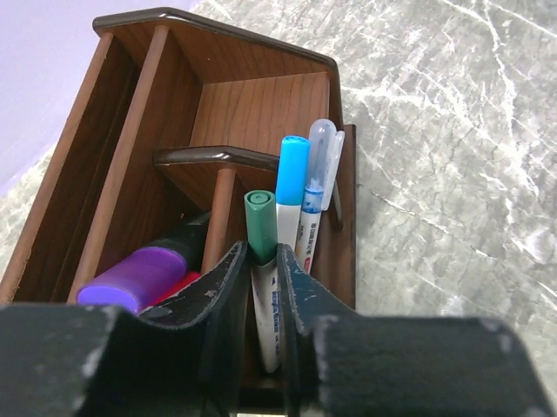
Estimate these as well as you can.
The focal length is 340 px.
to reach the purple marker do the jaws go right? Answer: no
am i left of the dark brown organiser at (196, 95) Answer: no
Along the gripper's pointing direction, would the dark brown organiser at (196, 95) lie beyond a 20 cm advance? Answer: no
